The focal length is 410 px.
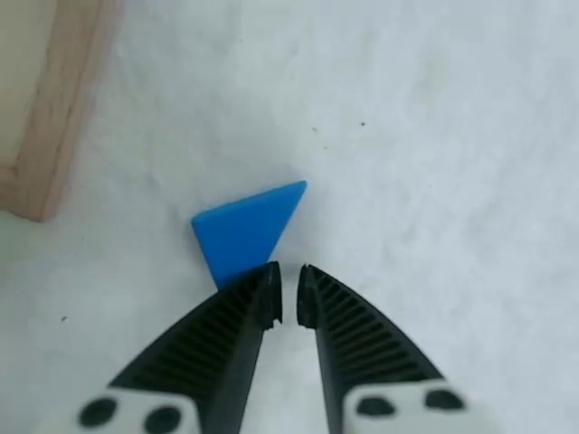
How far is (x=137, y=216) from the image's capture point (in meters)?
0.120

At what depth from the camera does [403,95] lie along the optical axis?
11.1 cm

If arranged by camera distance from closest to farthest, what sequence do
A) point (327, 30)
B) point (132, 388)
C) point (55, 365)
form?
1. point (132, 388)
2. point (327, 30)
3. point (55, 365)

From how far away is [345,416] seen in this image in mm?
70

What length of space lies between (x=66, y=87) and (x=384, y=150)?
8.8 cm

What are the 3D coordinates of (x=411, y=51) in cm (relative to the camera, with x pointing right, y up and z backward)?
(3.0, 4.4, -10.9)

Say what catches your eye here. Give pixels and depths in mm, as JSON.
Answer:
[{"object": "small blue triangle", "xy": [245, 233], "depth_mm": 114}]

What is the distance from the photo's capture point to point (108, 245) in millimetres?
123

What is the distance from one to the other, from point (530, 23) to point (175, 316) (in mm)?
131

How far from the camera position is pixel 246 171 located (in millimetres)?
117

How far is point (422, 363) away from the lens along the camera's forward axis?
0.278 feet

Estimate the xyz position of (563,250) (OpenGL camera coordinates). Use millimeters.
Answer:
(78, -10, -122)

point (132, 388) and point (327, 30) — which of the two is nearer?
point (132, 388)

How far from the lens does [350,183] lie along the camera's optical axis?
0.117 metres

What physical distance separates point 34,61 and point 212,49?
0.048 m

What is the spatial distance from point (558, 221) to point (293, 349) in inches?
3.47

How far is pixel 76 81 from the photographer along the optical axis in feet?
0.356

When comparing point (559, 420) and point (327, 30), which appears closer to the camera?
point (327, 30)
